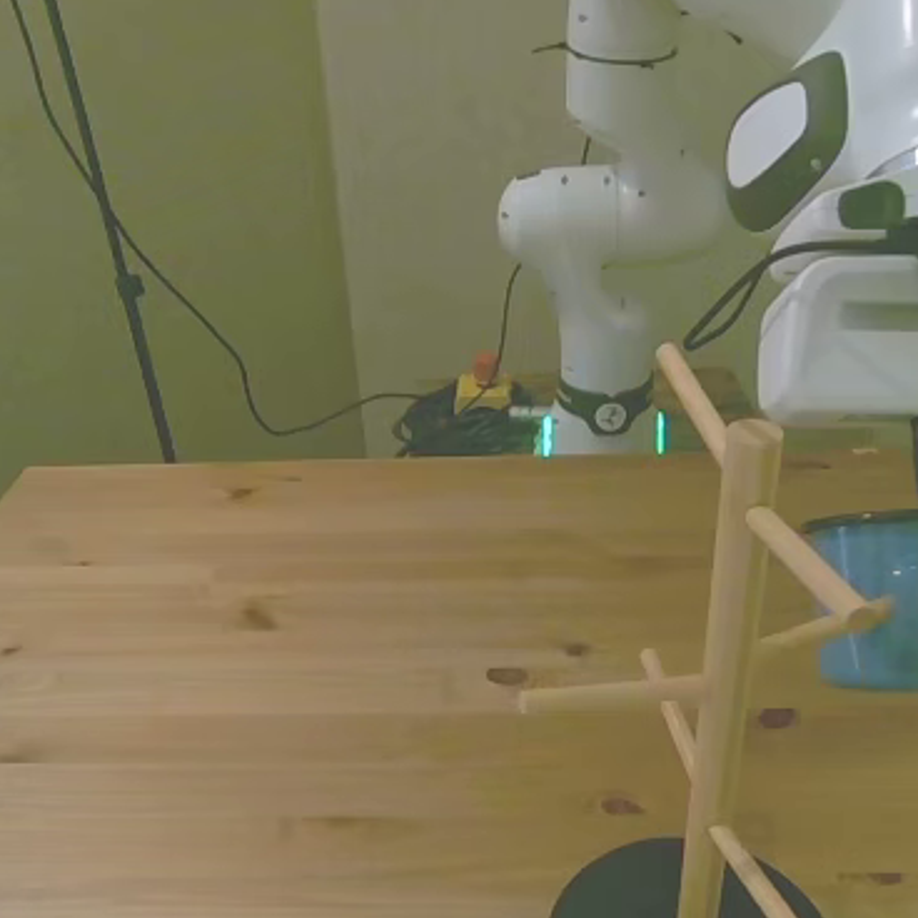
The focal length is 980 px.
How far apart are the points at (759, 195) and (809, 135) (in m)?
0.045
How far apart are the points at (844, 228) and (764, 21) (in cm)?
30.8
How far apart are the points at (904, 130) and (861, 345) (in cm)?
11.0
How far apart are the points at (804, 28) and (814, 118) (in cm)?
20.7
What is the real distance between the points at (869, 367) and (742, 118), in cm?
20.2
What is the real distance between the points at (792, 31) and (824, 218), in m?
0.304
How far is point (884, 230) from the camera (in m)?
0.459
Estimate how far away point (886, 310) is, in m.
0.470
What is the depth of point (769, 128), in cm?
54.9
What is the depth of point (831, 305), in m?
0.467
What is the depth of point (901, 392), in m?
0.462
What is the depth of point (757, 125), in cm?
56.2
